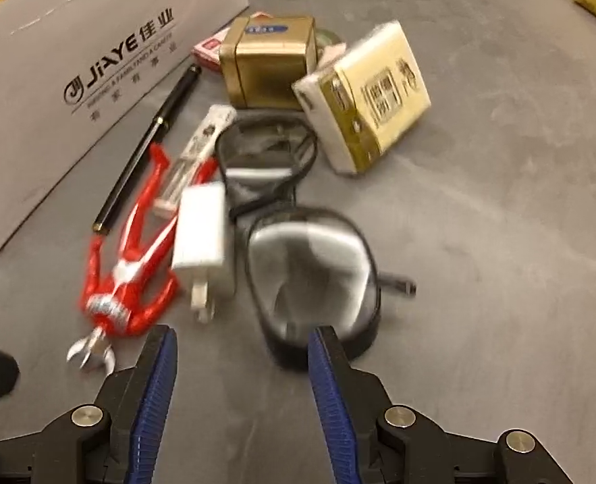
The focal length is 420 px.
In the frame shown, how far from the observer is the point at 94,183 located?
229 millimetres

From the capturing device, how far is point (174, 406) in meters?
0.158

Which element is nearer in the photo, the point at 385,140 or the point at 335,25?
the point at 385,140

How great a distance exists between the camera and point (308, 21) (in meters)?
0.223

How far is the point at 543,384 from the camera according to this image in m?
0.152

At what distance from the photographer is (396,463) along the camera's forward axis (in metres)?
0.072

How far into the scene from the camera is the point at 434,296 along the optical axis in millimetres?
179

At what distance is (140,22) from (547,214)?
0.910 ft

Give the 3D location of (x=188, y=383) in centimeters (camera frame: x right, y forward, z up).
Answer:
(-4.4, 16.3, -5.9)

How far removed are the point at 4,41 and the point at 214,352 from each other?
7.53 inches

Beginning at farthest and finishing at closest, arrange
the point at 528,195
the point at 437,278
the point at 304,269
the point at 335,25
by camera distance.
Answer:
1. the point at 335,25
2. the point at 528,195
3. the point at 437,278
4. the point at 304,269

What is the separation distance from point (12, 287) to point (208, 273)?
0.124m

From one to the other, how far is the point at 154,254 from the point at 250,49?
4.86 inches

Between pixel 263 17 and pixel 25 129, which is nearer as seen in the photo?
pixel 25 129

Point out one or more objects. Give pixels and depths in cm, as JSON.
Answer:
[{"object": "white charger plug", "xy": [202, 235], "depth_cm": 16.9}, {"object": "black pen", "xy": [127, 176], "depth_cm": 22.0}, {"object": "white cardboard box", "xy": [55, 86], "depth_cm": 20.4}, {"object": "tissue pack", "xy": [369, 96], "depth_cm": 19.8}, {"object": "gold tin", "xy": [271, 59], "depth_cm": 21.4}]

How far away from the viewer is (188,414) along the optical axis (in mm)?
156

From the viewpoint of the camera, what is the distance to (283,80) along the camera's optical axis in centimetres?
22.5

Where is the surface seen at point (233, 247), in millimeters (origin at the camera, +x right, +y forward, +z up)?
(-29, 188, -2)
